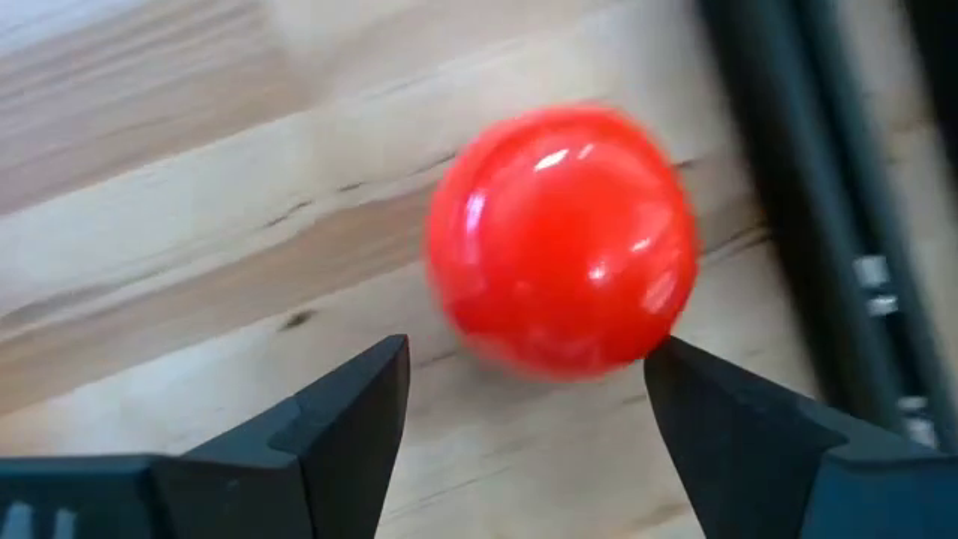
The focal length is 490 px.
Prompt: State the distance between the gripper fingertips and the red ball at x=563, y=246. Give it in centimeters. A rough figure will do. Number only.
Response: 3

